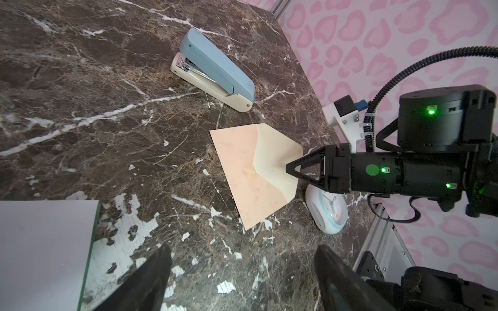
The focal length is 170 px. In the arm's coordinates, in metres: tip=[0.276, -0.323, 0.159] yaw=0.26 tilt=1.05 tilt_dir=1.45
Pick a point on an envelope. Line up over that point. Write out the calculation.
Envelope: at (242, 172)
Going straight down, the gripper lands at: (171, 253)
Offset right in the picture ≈ 0.098 m
Offset up in the picture ≈ 0.114 m
Picture right, in the arm's axes = (cos(yaw), sin(yaw)) = (cos(0.26), sin(0.26)) = (0.966, 0.257)
Picture up, in the arm's axes = (-sin(yaw), cos(yaw)) = (-0.257, 0.966)
Move = offset right × picture right + offset up × picture up = 0.098 × (0.966, 0.257) + 0.114 × (-0.257, 0.966) = (0.065, 0.135) m
Goal = tip + move = (0.276, -0.323) + (0.065, 0.135) = (0.341, -0.188) m
Length of the move = √(0.065² + 0.135²) = 0.150 m
Already lined up (within 0.02 m)? 0.150 ≥ 0.02, so no
